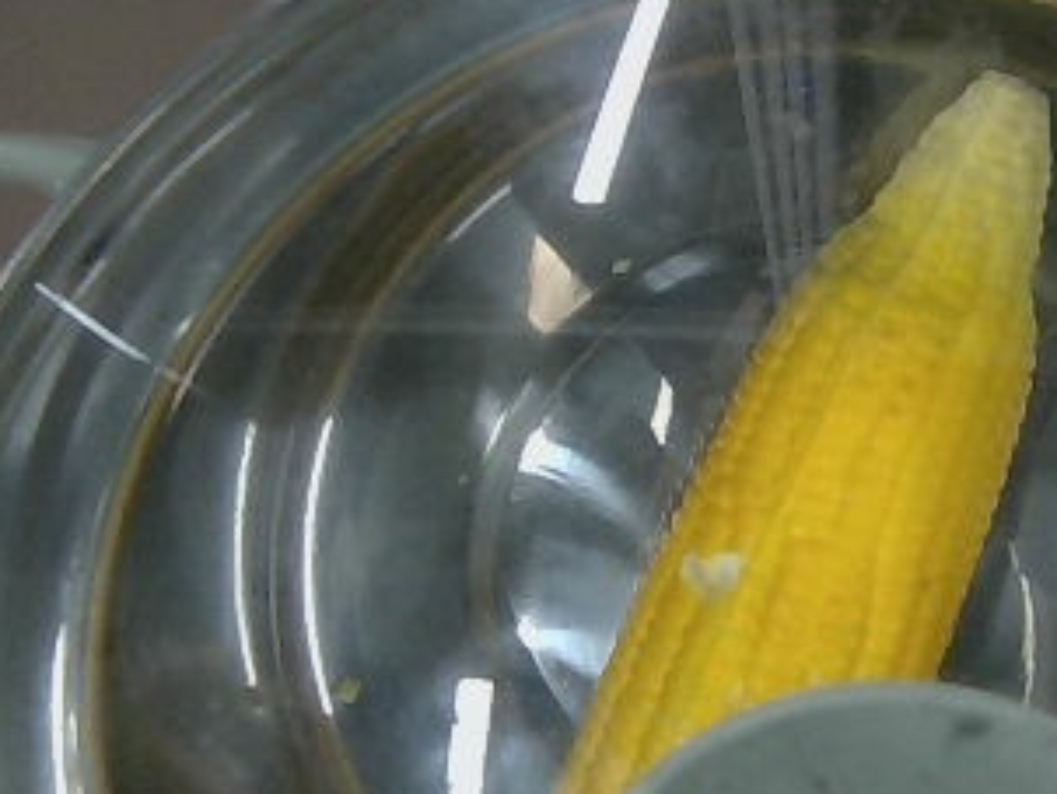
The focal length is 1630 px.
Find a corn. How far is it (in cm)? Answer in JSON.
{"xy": [817, 561], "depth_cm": 23.8}
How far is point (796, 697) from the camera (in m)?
0.16
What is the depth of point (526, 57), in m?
0.20
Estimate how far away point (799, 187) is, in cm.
24.5
